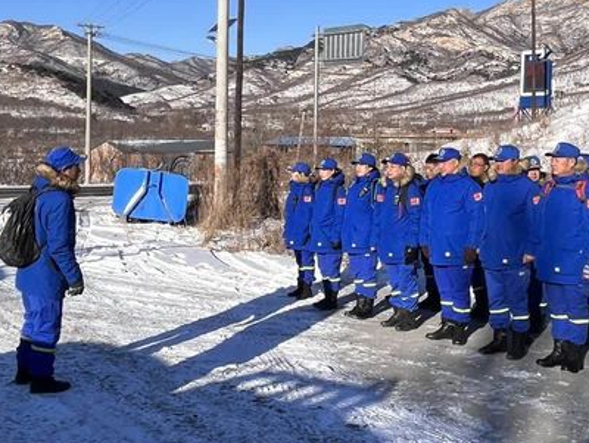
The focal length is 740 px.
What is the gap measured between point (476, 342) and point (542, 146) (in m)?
14.0

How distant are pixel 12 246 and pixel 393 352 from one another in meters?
3.60

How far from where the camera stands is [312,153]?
2634cm

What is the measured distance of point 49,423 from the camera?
5150 mm

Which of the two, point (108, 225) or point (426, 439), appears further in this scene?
point (108, 225)

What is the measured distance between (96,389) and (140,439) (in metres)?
1.13

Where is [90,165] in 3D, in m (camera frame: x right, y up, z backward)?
(-9.43, 2.62, -34.64)

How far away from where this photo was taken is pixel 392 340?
7599mm

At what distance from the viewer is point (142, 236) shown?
14.7 m

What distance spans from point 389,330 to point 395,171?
1780mm

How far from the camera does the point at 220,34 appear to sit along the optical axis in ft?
56.4

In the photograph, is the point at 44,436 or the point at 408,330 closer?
the point at 44,436

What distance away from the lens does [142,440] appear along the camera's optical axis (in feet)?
16.0

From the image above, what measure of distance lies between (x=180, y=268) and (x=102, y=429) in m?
6.52

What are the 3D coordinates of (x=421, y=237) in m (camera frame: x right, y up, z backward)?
(1.38, -0.17, -7.96)

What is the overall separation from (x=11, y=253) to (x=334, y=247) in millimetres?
4342

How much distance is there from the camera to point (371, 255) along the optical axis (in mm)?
8666

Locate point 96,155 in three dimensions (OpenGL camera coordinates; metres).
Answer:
(-9.31, 3.15, -35.17)

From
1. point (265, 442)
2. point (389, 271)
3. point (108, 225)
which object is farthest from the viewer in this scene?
point (108, 225)

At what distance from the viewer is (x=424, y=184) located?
28.1 ft

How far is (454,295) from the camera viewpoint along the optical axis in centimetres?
759

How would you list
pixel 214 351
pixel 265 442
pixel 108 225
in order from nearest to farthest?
pixel 265 442
pixel 214 351
pixel 108 225

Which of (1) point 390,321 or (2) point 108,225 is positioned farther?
(2) point 108,225
